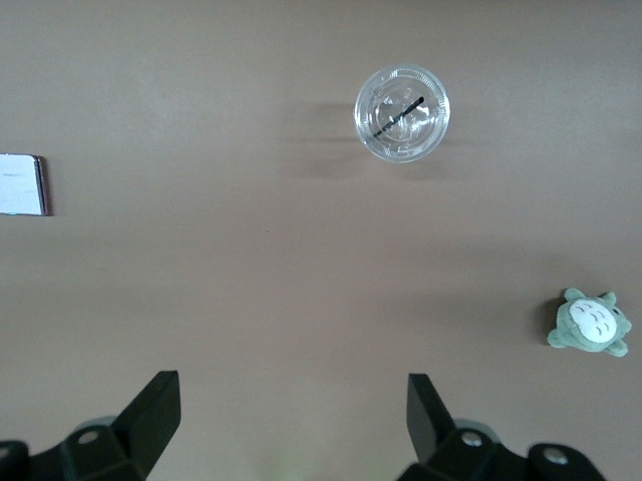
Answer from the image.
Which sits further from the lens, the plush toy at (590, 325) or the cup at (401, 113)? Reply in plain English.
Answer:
the plush toy
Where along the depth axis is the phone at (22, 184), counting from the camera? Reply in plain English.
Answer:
0.55 m or so.
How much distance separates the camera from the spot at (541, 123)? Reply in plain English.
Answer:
The camera is 0.54 m from the spot at (541, 123).
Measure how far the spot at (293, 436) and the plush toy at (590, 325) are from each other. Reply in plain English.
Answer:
roughly 0.48 m
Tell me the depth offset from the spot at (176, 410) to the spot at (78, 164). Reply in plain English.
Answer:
It's 0.41 m deeper.
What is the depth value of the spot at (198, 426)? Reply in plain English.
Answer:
About 0.64 m from the camera.
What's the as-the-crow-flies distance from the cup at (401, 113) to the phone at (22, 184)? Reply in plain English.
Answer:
0.53 m or so.
